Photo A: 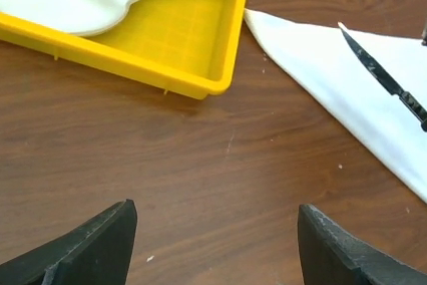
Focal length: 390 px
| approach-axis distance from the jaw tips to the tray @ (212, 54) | 34.6 cm |
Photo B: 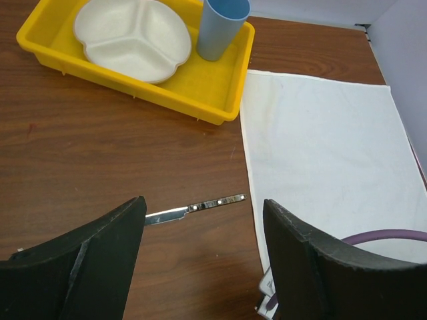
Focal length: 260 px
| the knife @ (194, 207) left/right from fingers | left 3.1 cm |
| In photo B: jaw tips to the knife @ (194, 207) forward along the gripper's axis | 16.4 cm |
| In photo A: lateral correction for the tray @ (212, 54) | left |
